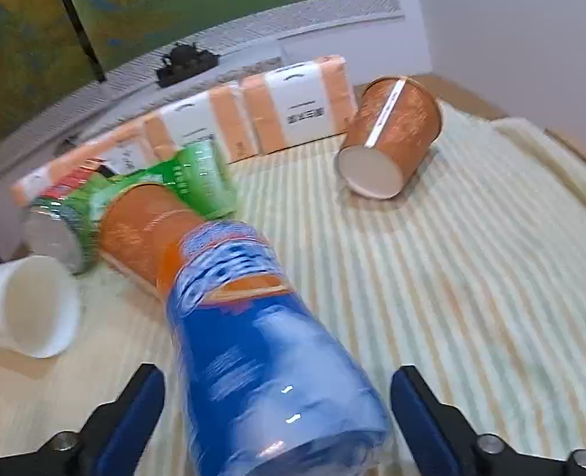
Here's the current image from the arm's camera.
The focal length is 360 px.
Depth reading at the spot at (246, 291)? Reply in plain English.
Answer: The depth at the spot at (246, 291) is 5.2 in.
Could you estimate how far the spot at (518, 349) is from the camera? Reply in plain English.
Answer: The spot at (518, 349) is at a depth of 5.5 in.
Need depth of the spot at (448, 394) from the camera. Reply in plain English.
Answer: The depth at the spot at (448, 394) is 5.4 in.
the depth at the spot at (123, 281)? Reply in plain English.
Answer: Measured from the camera, the spot at (123, 281) is 10.7 in away.
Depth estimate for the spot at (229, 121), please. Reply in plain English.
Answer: In this image, the depth of the spot at (229, 121) is roughly 14.6 in.
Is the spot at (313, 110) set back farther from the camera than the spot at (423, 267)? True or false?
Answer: true
